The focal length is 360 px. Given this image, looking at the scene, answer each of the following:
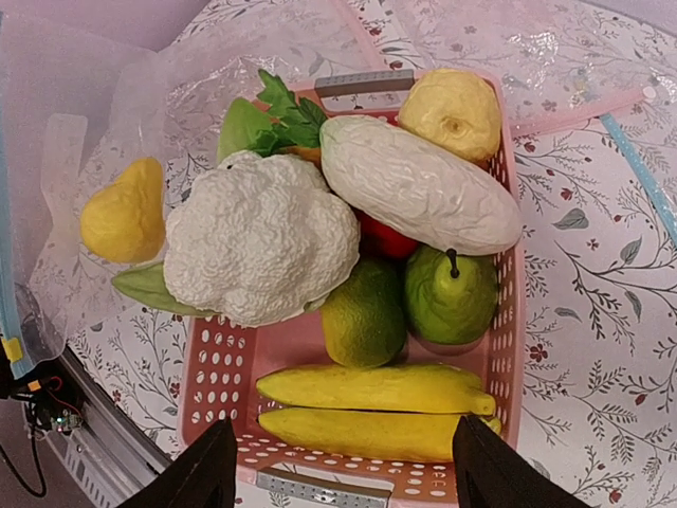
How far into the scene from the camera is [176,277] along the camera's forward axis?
0.580ft

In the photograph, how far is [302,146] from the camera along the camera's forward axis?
22.2cm

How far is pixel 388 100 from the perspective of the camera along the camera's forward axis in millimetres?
272

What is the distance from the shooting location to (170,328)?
0.33m

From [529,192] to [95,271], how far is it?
0.50 meters

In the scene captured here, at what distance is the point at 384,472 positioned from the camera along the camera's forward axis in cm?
20.0

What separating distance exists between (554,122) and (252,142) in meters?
0.28

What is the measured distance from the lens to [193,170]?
15.45 inches

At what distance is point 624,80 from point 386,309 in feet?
1.21

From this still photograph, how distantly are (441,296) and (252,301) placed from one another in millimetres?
100

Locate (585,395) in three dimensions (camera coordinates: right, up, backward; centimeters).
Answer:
(18.6, -10.8, -21.5)

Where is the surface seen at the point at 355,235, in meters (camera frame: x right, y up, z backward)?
(0.009, 0.010, -0.209)

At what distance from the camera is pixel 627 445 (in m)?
0.19

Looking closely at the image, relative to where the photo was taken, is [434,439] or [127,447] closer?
[434,439]

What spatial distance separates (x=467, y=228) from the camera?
0.564 ft

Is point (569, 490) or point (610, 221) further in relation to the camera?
point (610, 221)

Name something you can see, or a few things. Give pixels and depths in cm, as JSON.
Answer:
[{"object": "round green fruit", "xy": [365, 312], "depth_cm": 20.8}, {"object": "pink basket", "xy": [209, 374], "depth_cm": 23.9}, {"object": "white cauliflower", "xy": [259, 249], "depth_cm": 17.0}, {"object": "yellow lemon-like fruit", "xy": [126, 216], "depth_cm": 22.8}, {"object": "green pear", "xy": [450, 295], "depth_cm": 18.7}]

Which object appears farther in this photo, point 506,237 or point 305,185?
point 305,185
